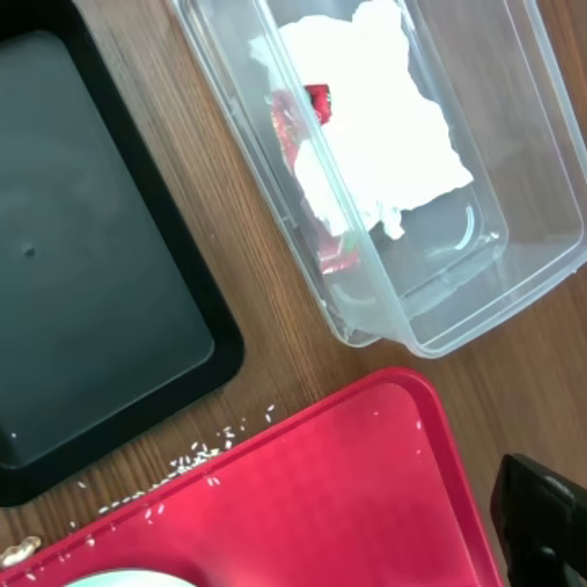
Give the distance from the end effector fingertips to the red serving tray seen at [335, 506].
14.0 inches
